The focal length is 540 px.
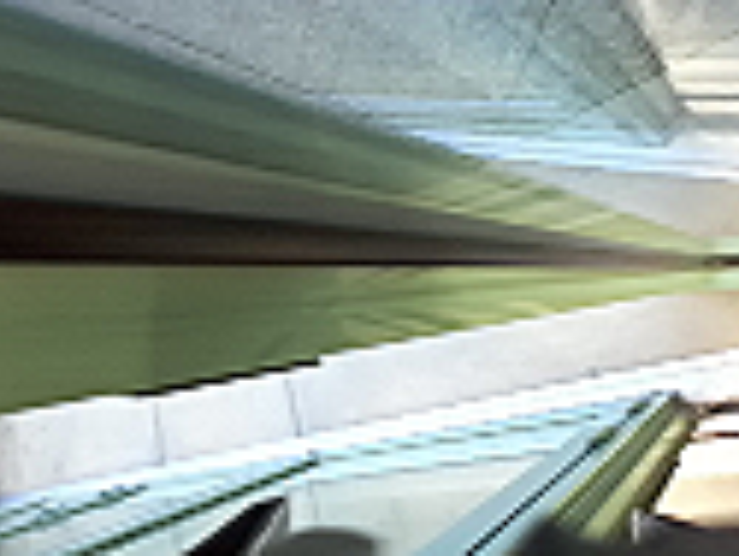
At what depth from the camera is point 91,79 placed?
16.3cm

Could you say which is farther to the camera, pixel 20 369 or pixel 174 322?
pixel 174 322

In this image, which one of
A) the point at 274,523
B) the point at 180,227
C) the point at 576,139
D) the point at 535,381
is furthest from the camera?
the point at 535,381

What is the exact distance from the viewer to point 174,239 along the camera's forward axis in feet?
0.54

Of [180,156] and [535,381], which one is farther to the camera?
[535,381]

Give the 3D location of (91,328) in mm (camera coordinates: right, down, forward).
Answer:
(-80, 15, 158)

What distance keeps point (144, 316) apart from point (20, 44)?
8.3cm

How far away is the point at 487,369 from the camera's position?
1157 mm

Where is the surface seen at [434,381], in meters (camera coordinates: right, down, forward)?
(0.149, 0.237, 1.215)

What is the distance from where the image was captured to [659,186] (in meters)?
1.02

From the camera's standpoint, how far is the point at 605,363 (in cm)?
104.4

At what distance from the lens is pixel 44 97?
15.1 cm

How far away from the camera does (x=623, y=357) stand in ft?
3.38

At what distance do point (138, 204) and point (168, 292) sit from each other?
28mm

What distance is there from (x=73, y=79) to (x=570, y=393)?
1.04 m

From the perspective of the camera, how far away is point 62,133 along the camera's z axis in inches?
5.87

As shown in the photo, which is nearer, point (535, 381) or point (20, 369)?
point (20, 369)

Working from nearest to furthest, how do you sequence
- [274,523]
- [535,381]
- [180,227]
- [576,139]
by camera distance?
[274,523] → [180,227] → [576,139] → [535,381]

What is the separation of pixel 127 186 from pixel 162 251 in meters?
0.02

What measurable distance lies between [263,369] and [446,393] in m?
1.06

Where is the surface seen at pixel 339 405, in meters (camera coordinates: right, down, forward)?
(-0.072, 0.317, 1.336)

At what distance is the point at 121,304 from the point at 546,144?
0.92m

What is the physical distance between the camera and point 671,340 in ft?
3.25
